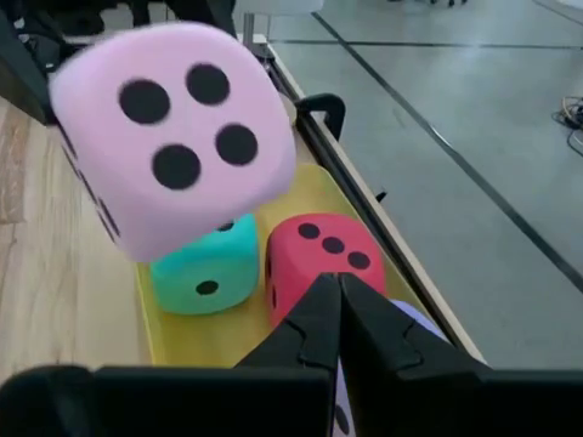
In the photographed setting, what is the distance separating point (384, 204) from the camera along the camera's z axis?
70.55 inches

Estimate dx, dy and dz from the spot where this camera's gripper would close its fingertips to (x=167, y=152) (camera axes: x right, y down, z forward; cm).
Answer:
(-5.8, -4.3, 3.5)

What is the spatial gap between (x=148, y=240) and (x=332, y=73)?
2.76 m

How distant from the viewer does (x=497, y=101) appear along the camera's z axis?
109.39 inches

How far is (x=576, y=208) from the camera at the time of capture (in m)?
2.00

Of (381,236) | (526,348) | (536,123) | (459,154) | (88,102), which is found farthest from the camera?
(536,123)

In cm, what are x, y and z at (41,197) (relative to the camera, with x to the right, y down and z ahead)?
(-24.9, -2.1, 39.7)

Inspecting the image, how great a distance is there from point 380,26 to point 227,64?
3897 millimetres

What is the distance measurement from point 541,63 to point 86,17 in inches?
165.18

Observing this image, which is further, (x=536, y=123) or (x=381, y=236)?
(x=536, y=123)

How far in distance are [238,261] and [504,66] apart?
3757 mm

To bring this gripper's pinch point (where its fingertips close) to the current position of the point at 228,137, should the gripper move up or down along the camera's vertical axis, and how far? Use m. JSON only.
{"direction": "up", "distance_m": 0.050}

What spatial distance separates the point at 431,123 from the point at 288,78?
2.01 metres

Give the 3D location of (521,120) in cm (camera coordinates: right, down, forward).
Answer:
(155.3, -66.0, 261.6)

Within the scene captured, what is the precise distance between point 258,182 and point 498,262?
67.87 inches

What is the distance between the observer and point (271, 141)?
0.522 feet

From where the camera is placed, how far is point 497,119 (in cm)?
257.7

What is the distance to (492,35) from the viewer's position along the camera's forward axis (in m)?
3.83

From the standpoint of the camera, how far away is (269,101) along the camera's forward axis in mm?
161

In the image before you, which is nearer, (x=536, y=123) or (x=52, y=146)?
(x=52, y=146)

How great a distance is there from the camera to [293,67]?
8.834 ft

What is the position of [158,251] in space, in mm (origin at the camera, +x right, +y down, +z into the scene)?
(-51, 13, 153)

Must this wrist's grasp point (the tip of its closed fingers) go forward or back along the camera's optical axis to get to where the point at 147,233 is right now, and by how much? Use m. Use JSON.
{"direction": "forward", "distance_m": 0.038}

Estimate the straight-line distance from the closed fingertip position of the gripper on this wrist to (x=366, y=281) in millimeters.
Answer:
173

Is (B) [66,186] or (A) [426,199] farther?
(A) [426,199]

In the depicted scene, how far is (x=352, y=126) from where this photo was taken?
7.337ft

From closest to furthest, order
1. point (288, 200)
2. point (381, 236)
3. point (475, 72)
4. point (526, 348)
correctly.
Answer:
point (381, 236) < point (288, 200) < point (526, 348) < point (475, 72)
